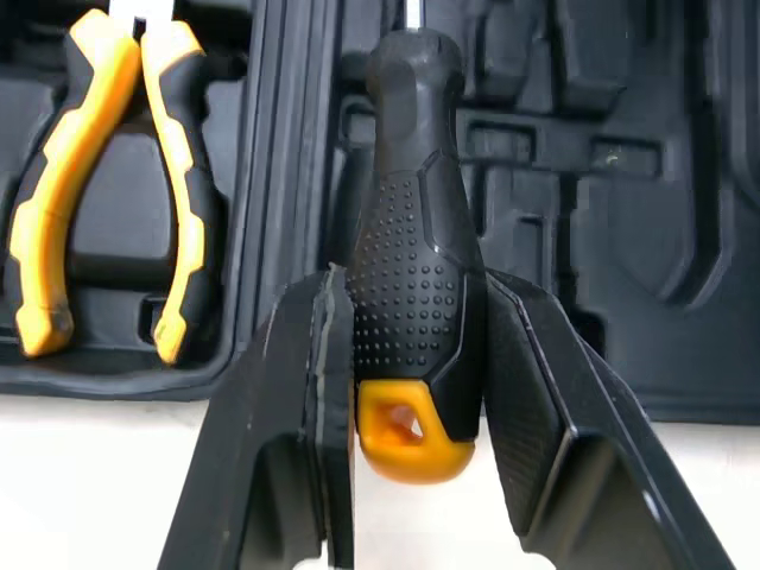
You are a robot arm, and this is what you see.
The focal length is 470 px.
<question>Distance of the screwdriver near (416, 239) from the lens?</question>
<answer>Close to 0.081 metres.</answer>
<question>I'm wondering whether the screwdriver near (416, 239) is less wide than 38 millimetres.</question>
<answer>yes</answer>
